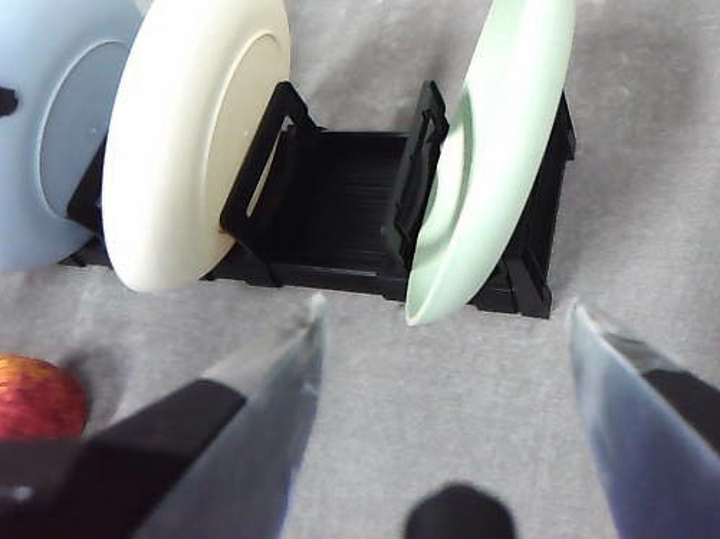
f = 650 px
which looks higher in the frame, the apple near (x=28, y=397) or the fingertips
In the frame, the fingertips appear higher than the apple near (x=28, y=397).
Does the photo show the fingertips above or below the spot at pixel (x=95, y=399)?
The fingertips appear above the spot at pixel (x=95, y=399) in the photo.
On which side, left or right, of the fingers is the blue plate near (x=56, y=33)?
Hmm, left.
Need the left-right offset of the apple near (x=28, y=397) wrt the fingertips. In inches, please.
Estimate: 9.3 inches to the left.
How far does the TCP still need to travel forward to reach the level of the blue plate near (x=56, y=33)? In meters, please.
0.266 meters ahead.
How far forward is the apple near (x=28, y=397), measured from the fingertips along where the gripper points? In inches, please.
I'd say 7.3 inches.
